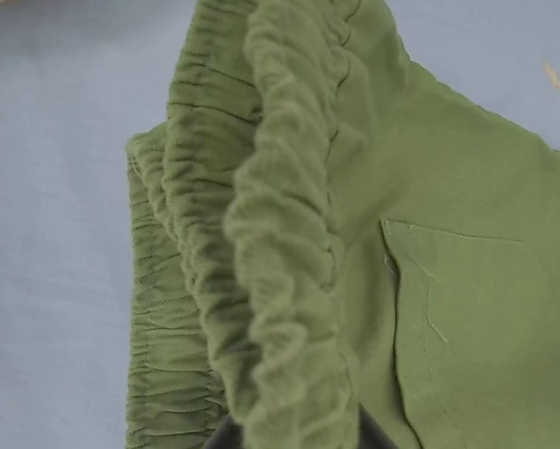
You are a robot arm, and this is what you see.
> Which object lies further away from the lens, the surface at 3,62 or the surface at 511,355?
The surface at 511,355
> If I'm looking through this camera, how far away is the surface at 427,322 in cm?
15.6 cm
> Which sits further from the lens, the surface at 420,212 or the surface at 33,322?
The surface at 420,212
> From the camera, how far is the surface at 29,11 in cm?
13.7 cm
> how far away is the surface at 63,87 from the camera in this shot
Use cm.
13.4 cm
> Between the surface at 63,87 and the surface at 3,62, how far is it in cm?
3.6 cm
